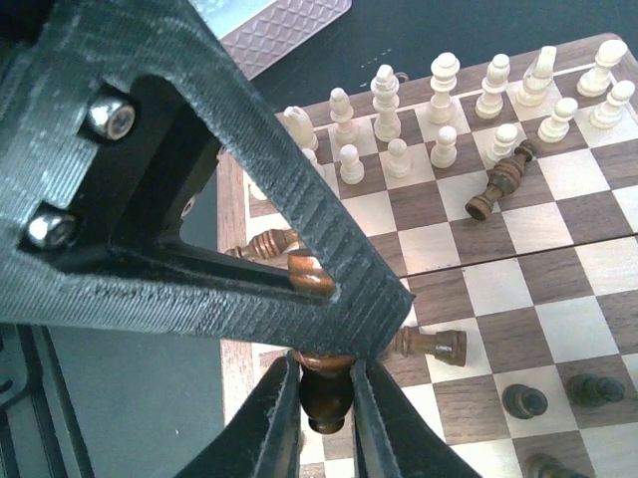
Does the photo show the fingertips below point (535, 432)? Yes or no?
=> no
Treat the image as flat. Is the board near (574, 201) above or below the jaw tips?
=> above
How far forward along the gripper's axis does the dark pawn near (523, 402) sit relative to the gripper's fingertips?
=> about 5.0 cm
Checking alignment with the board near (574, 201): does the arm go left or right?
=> right
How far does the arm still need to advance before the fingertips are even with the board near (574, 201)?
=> about 14.0 cm
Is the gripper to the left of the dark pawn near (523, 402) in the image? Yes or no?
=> yes
